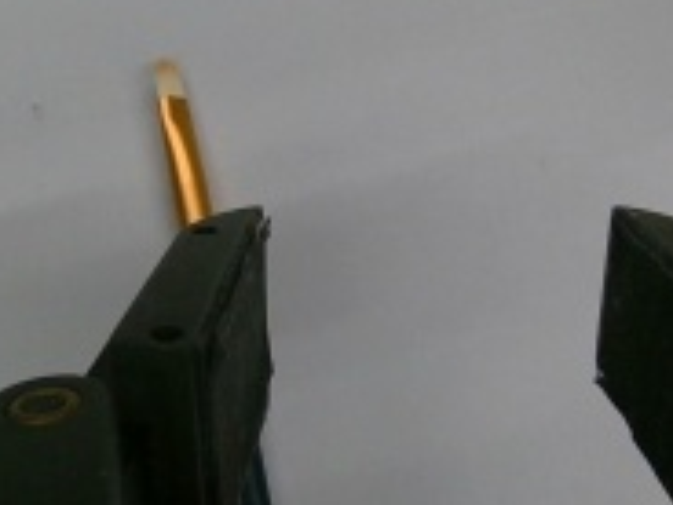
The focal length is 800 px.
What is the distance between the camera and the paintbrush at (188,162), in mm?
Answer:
161 mm or so.
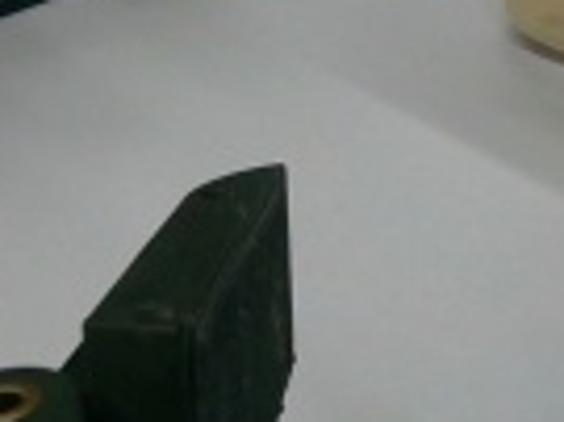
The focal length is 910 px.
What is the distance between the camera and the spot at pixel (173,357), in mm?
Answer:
71 mm or so.
